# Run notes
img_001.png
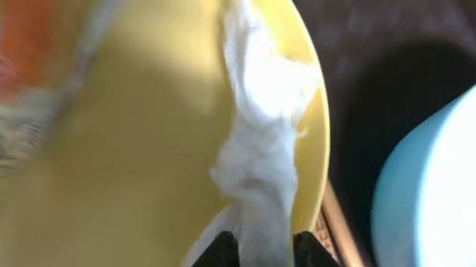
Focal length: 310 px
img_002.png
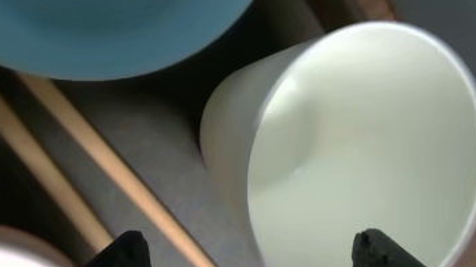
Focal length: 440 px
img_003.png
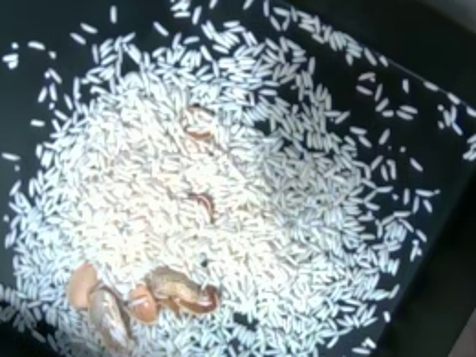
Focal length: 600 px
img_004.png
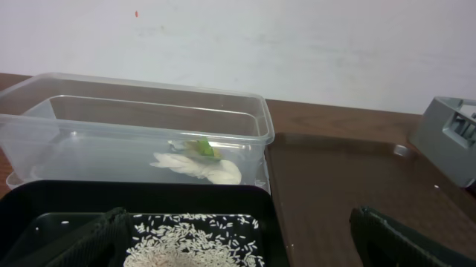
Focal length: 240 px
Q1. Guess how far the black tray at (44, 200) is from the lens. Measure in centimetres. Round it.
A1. 26

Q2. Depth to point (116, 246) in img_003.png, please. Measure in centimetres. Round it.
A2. 23

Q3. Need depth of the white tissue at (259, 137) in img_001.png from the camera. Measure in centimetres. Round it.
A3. 11

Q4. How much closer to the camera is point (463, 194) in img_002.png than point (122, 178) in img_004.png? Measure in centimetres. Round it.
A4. 17

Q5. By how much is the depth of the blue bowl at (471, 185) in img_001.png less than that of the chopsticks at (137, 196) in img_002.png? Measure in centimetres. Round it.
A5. 4

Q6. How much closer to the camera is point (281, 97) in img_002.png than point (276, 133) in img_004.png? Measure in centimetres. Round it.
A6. 26

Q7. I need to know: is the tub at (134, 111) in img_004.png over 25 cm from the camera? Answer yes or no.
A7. Yes.

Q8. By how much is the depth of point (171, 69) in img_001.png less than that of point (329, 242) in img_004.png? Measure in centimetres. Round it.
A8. 16

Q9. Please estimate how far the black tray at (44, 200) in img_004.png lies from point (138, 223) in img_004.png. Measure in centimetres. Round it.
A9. 10

